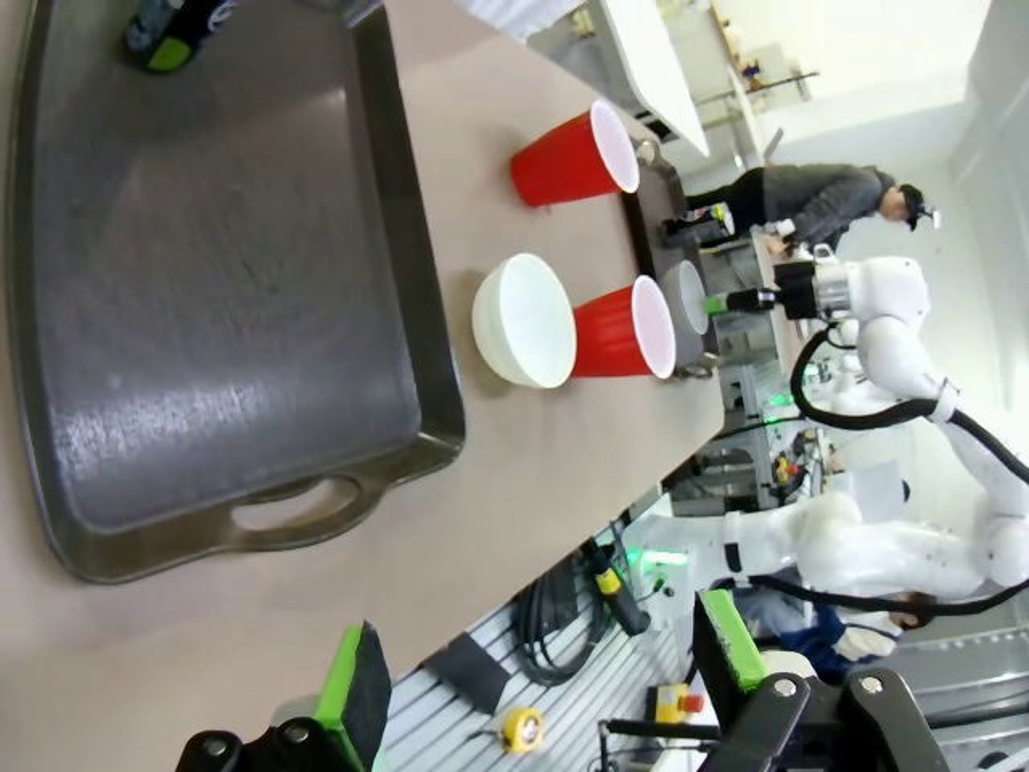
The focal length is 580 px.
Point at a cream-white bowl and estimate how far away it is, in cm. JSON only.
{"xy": [523, 320], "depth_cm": 47.0}
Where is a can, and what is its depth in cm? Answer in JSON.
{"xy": [166, 32], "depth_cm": 23.6}
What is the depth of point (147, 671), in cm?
22.8
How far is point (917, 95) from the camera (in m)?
2.938
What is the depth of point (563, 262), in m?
0.614
